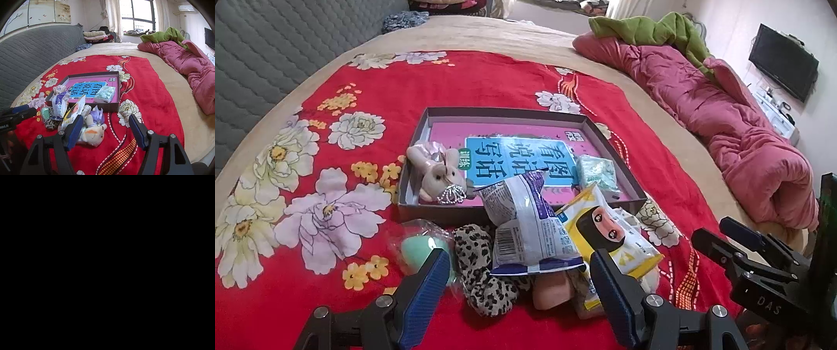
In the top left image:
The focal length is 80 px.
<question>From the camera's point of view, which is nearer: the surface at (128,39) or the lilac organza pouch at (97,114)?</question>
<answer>the lilac organza pouch at (97,114)</answer>
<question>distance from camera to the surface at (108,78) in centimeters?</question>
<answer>approx. 41.1 centimetres</answer>
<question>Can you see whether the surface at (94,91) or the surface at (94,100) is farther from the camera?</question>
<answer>the surface at (94,91)</answer>
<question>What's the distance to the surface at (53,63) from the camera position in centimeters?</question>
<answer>approx. 79.9 centimetres</answer>
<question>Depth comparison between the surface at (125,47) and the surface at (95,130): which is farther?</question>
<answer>the surface at (125,47)</answer>
